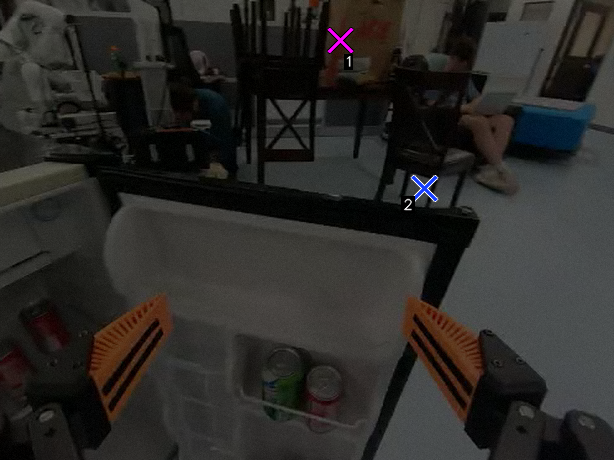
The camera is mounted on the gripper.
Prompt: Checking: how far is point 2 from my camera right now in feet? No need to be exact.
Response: 8 ft.

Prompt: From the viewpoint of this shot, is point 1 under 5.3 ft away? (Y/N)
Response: N.

